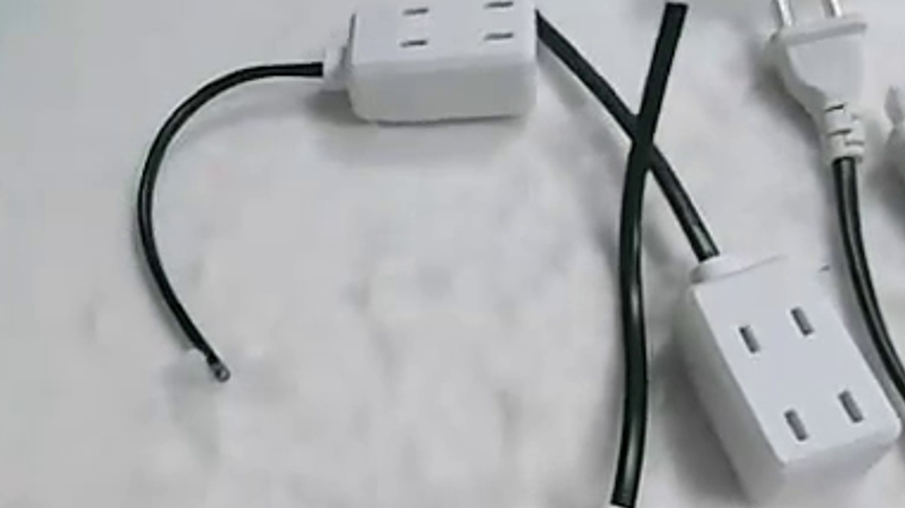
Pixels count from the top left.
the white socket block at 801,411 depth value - 20.1 cm
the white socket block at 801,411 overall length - 4.8 cm
